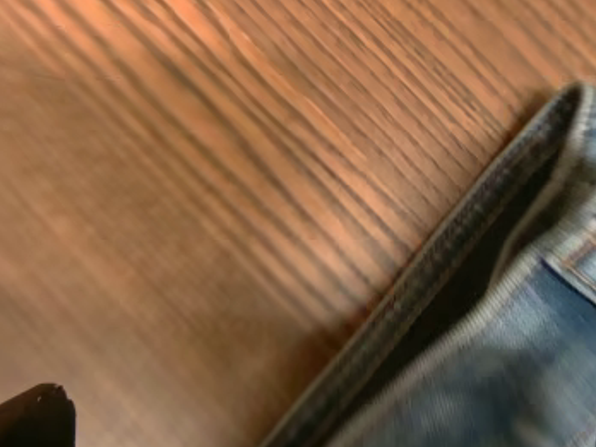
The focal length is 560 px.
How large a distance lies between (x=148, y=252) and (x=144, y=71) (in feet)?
0.163

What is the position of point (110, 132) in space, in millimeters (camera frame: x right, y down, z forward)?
(-50, -25, 154)

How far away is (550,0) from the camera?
0.162 m

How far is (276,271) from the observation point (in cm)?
15.3

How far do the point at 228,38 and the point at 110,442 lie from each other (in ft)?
0.371

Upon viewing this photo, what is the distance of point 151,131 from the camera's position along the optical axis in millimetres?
154

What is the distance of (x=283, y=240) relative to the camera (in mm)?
153

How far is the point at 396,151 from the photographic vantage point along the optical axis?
15.6cm

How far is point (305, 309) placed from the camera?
152 mm

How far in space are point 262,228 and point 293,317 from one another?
2.6 cm

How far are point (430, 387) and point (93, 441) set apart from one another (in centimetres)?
9.0

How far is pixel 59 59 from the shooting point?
155 mm

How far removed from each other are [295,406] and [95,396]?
0.171ft

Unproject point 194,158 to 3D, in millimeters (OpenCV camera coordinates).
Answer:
(-28, -18, 154)

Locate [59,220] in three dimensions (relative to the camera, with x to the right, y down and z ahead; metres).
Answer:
(-0.063, -0.001, 0.152)

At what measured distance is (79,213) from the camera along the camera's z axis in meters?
0.152

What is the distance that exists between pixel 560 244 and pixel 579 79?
5.0cm

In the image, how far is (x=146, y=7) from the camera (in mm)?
157
